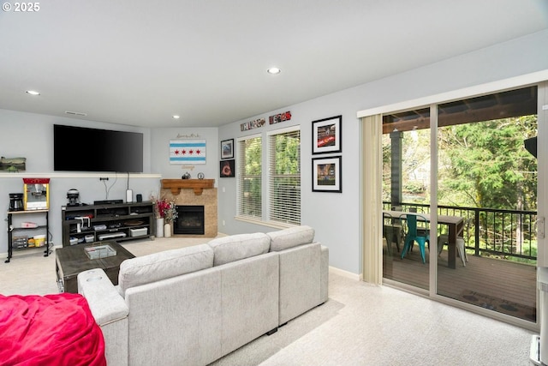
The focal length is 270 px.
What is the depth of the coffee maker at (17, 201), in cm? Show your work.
Edges: (16, 193), (16, 211)
Physical size ≈ 31.6 cm
Apparent size = 211 - 193 = 18 px
Depth = focal length · physical size / apparent size = 270 · 31.6 / 18 = 474.0 cm
